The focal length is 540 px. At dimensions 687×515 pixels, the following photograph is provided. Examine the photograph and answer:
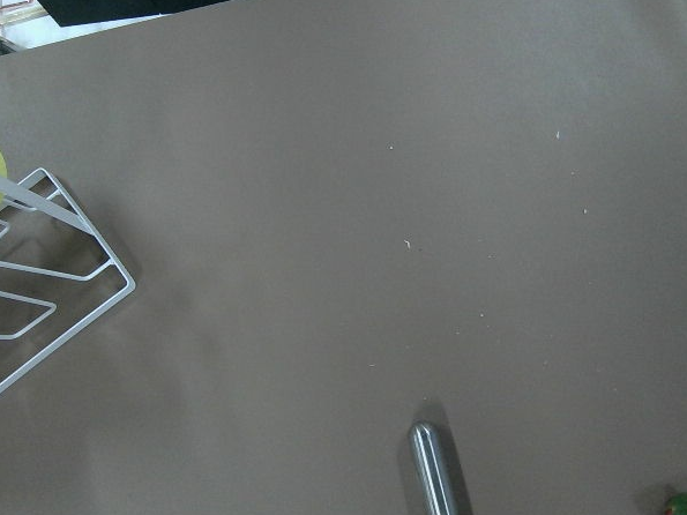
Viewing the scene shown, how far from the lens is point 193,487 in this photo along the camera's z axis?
41.9 cm

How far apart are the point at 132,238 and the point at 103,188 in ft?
0.17

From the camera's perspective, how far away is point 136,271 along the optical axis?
17.81 inches

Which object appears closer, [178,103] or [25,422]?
[25,422]

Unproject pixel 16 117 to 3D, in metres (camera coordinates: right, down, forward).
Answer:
(-0.291, -0.125, 0.479)

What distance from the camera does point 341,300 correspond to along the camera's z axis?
44.5cm

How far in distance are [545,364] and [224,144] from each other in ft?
1.07

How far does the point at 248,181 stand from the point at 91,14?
0.27 m

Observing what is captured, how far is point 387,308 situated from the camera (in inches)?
17.45

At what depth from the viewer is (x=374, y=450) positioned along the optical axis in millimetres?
422

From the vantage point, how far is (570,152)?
46.6 cm

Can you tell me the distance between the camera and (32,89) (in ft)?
1.59

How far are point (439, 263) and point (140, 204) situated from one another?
0.26m

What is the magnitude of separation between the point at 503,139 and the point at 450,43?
0.10 metres

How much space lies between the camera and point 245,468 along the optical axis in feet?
1.38

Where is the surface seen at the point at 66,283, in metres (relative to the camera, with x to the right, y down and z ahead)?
(-0.231, 0.022, 0.450)

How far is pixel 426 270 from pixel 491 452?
0.498 ft

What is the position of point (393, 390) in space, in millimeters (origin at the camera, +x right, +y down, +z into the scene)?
(40, 107, 431)

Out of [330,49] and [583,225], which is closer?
[583,225]

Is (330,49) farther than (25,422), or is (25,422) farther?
(330,49)

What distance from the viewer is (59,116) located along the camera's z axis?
0.48m
